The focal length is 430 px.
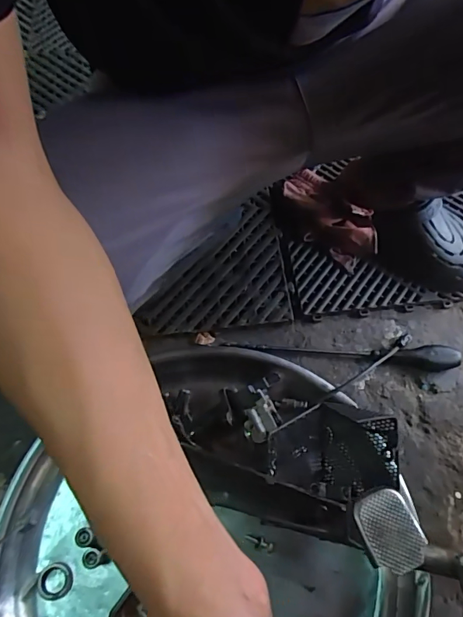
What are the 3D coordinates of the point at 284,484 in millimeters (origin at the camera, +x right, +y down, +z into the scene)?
(58, 196, 474)

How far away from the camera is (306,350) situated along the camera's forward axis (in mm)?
627

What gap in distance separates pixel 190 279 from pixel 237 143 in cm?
26.8

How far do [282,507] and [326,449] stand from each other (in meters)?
0.118

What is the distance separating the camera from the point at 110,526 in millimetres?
192

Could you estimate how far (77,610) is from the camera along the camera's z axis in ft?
1.571

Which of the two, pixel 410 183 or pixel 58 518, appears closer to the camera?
pixel 58 518

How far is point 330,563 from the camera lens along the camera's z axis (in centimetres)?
49.7

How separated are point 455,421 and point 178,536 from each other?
527 mm

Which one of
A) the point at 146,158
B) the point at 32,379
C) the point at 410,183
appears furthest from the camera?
the point at 410,183

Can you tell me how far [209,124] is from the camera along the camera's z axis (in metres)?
0.415

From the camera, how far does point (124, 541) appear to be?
0.189 metres

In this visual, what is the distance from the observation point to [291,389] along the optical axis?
0.585m

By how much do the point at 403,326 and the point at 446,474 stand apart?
0.693 ft

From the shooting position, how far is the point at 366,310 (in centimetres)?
64.4

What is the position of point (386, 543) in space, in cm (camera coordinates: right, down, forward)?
(10.2, 15.5, 28.0)

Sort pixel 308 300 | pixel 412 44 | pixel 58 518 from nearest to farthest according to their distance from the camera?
pixel 412 44
pixel 58 518
pixel 308 300

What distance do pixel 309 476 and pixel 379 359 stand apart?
0.187 m

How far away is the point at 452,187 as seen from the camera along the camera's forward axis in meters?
0.569

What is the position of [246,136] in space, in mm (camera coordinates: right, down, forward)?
(15, -168, 425)

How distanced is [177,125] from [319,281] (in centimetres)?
33.7

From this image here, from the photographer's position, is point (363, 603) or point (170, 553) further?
point (363, 603)
